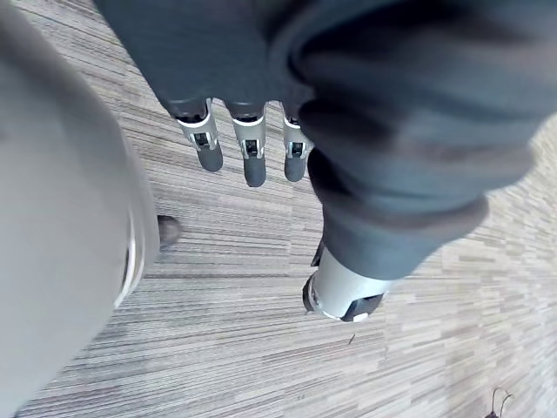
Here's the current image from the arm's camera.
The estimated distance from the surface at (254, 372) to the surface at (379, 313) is 53.5 cm.
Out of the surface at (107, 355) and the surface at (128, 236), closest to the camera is the surface at (128, 236).
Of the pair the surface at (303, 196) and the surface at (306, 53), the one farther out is the surface at (303, 196).
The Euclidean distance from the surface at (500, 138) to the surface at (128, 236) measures 20.2 cm.
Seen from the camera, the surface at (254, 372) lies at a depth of 69.7 cm.
